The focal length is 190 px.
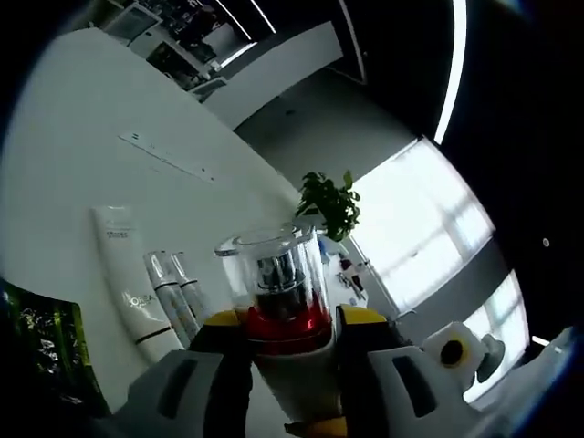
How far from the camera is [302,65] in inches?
88.95

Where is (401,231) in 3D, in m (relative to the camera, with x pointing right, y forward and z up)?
(1.339, 2.201, -0.156)

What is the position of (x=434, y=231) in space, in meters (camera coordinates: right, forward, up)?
(1.777, 2.006, -0.157)

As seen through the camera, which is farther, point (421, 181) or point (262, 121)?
point (262, 121)

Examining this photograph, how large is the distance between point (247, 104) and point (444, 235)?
131.12 inches

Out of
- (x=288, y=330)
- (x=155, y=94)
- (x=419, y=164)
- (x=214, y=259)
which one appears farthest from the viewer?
(x=419, y=164)

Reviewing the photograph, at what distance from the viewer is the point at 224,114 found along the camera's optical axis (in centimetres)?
247.4

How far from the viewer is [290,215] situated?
92.4 cm

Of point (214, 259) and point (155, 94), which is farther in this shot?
point (155, 94)

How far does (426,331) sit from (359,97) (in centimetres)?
368.4

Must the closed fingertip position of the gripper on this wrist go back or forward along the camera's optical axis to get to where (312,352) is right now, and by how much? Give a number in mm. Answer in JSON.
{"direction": "back", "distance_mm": 52}

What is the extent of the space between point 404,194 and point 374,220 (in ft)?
1.813

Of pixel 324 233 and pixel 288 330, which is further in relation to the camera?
pixel 324 233

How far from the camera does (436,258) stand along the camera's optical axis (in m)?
1.923

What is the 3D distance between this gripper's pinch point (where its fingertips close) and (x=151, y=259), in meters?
0.179

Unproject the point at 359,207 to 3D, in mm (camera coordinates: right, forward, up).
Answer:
(856, 2476, 152)

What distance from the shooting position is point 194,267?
0.242 metres

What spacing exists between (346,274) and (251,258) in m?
1.163

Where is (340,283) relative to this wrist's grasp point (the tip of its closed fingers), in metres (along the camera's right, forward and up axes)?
(0.245, 0.857, -0.294)

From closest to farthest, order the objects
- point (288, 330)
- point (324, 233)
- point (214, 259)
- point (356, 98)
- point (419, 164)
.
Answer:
point (288, 330)
point (214, 259)
point (324, 233)
point (419, 164)
point (356, 98)

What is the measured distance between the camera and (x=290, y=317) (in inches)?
2.89

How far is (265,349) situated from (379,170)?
2.777 meters

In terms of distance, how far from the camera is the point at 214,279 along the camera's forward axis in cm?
26.4

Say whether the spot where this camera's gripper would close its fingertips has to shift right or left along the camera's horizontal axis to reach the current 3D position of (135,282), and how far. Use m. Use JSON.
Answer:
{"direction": "left", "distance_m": 0.153}

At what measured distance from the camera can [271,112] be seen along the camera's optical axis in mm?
3266

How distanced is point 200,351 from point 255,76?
2994 millimetres

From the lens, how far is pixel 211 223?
0.343 metres
